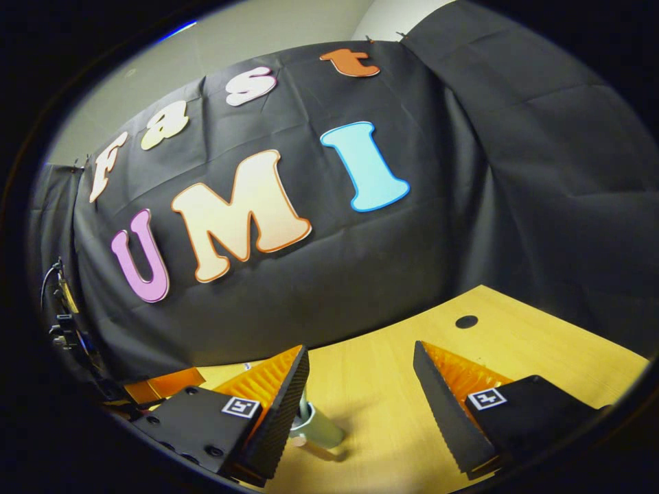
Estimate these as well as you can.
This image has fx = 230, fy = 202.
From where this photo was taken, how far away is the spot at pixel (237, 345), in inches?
22.9in

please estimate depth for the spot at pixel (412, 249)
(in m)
0.543m

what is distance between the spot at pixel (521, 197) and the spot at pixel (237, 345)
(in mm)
993mm

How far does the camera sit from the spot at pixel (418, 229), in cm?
53.8cm

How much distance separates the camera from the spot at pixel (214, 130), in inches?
22.1in

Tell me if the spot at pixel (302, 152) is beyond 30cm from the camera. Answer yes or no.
Yes

